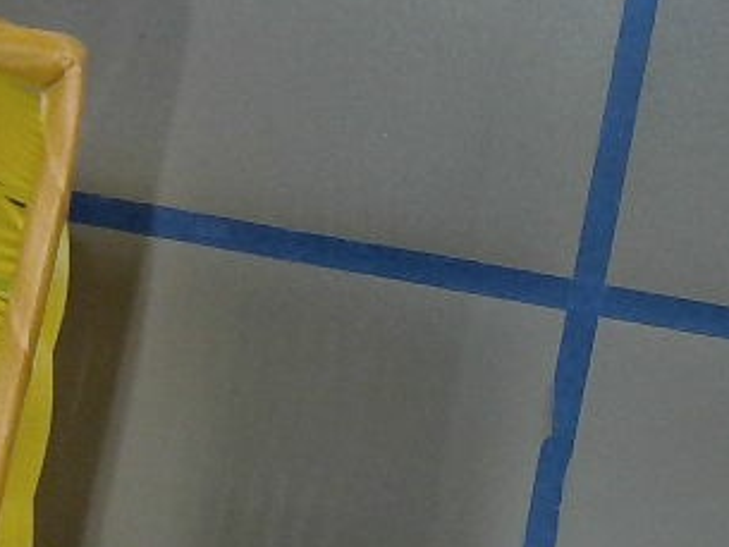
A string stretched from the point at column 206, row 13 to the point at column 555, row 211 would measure 12.9 cm.
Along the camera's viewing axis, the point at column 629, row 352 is 33.5 cm out.
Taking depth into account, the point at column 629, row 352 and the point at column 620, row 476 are 3.9 cm apart.
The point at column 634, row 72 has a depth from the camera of 34.1 cm.
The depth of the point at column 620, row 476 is 33.3 cm.
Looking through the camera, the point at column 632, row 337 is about 33.5 cm away.
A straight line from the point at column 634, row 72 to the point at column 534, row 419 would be 11.3 cm long.
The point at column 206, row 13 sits 37.0 cm from the camera.
